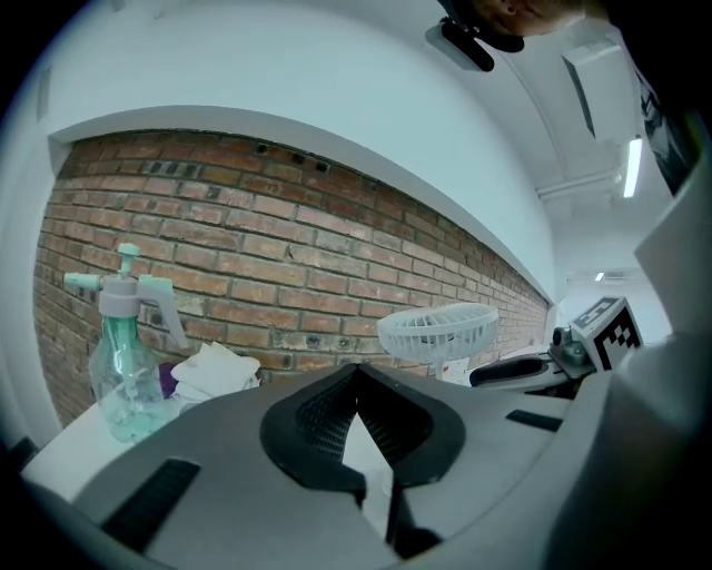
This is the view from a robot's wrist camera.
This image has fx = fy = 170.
Say which is nearer to the lens: the surface at (326, 409) or the surface at (238, 215). The surface at (326, 409).
Distance of the surface at (501, 356) from the lens? Roughly is fine. Don't use digits. One thousand ten millimetres.
Depth to the surface at (243, 148), please. Roughly is fine. Don't use digits. Three hundred fifty-four millimetres.
Under 300 millimetres from the camera, the surface at (317, 236)? Nope.
Please tell me the depth of the surface at (277, 392) as seen from the camera. Roughly is fine. Don't use digits. Sixty-one millimetres.
